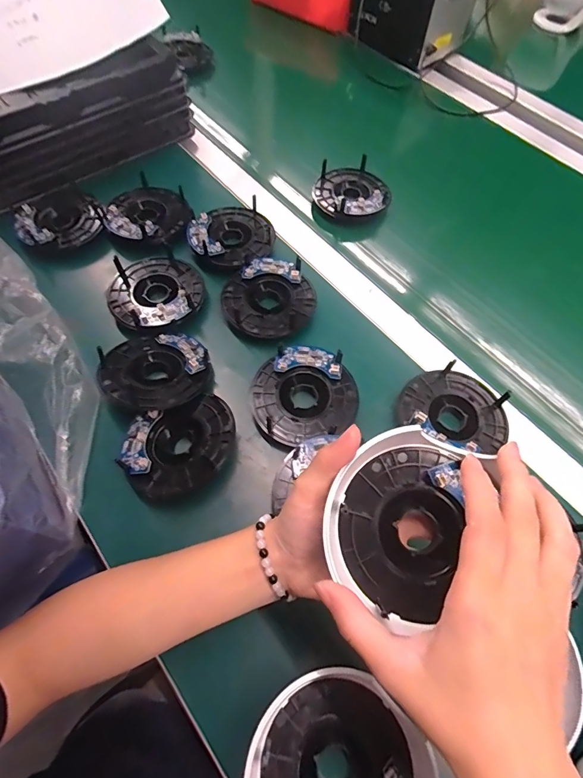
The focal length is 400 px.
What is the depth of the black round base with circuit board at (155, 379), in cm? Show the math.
Endpoints: (97, 381), (212, 367)
Real size: about 11.0 cm
Size in the image = sqrt((212 - 97)^2 + (381 - 367)^2) = 116 px
Distance = focal length * real size / size in the image = 400 * 11.0 / 116 = 37.9 cm
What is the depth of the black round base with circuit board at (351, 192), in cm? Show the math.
Endpoints: (311, 192), (390, 192)
Real size: about 10.5 cm
Size in the image = 390 - 311 = 79 px
Distance = focal length * real size / size in the image = 400 * 10.5 / 79 = 53.2 cm
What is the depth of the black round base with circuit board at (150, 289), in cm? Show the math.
Endpoints: (106, 294), (206, 294)
Real size: about 10.8 cm
Size in the image = 206 - 106 = 100 px
Distance = focal length * real size / size in the image = 400 * 10.8 / 100 = 43.2 cm
